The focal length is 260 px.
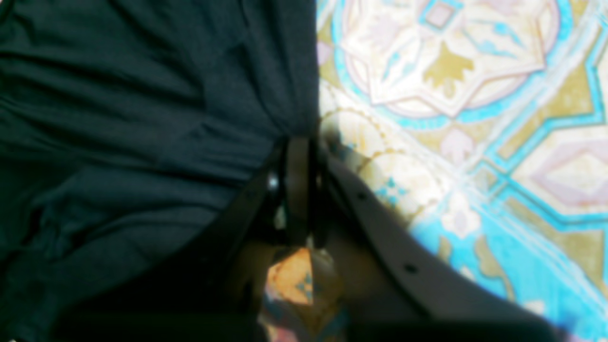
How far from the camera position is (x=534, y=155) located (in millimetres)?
85

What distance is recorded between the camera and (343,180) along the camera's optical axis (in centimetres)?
8.6

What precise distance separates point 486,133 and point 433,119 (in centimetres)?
1.8

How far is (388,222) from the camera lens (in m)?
0.07

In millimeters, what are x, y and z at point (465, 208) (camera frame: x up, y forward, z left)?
(-13, 93, -58)

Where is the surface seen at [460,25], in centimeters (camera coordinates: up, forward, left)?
(5.3, 9.3, -5.7)

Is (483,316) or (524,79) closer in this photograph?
(483,316)

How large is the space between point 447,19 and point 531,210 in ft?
0.24

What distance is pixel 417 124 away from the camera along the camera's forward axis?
0.10 m

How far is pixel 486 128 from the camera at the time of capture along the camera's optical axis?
9.0cm

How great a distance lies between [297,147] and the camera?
0.323 ft

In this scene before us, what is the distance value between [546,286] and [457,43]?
0.09m

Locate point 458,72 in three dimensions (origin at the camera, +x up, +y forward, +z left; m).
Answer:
(0.036, 0.093, -0.056)

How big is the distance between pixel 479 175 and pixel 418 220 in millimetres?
26

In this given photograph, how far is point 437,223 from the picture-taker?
96mm

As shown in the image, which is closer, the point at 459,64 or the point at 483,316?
the point at 483,316

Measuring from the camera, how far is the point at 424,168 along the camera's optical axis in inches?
3.82

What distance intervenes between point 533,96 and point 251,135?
0.11 meters

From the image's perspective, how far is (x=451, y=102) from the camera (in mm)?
94

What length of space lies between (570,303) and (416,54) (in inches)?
3.88

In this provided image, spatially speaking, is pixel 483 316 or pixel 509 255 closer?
pixel 483 316
